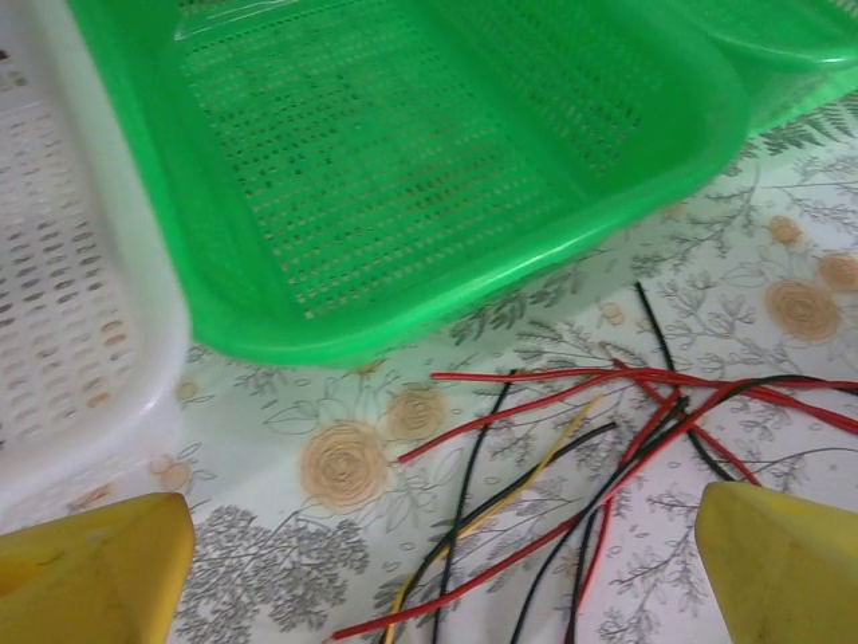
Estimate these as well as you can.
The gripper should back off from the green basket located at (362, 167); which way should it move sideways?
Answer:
right
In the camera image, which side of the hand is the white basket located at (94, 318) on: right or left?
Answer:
left
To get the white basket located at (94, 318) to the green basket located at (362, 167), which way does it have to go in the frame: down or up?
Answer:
up
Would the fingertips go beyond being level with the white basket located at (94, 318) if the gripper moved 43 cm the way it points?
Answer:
Yes
